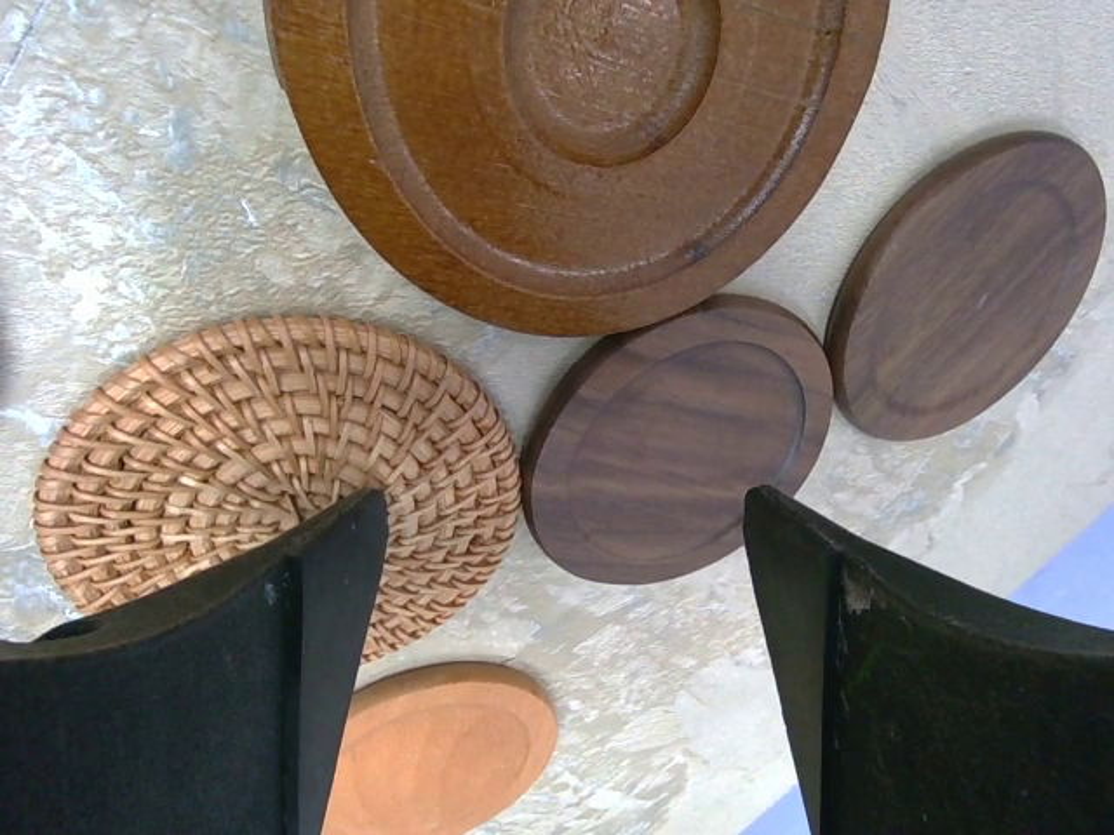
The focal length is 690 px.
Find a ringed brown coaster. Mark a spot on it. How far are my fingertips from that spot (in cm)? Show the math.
Where the fingertips would meet: pixel (563, 499), depth: about 15.0 cm
Ringed brown coaster: pixel (253, 421), depth: about 13.1 cm
Ahead = object depth - fingertip depth = 13.1 - 15.0 = -1.9 cm
Right of the fingertips: about -5.9 cm
Down from the fingertips: about -1.7 cm
Distance = sqrt(ahead^2 + right^2 + down^2) = sqrt((-1.9)^2 + (-5.9)^2 + (-1.7)^2) = 6.4 cm
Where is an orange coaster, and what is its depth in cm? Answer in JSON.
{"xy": [446, 743], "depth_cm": 21.2}
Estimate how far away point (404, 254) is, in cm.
12.0
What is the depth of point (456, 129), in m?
0.11
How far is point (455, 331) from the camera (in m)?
0.14
